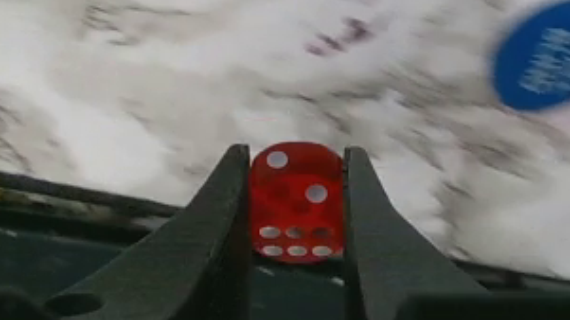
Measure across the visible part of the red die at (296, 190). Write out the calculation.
True size ≈ 2.3 cm
Opposite edges: (296, 142), (296, 264)
Size in the image = 264 − 142 = 122 px
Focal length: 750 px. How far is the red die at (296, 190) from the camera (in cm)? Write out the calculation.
Depth = focal length × true size / size in the image = 750 × 2.3 / 122 = 14.1 cm
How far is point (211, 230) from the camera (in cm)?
10.0
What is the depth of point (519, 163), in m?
0.297
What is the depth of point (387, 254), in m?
0.092
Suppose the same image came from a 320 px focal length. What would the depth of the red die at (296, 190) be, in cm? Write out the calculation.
Depth = focal length × true size / size in the image = 320 × 2.3 / 122 = 6.0 cm
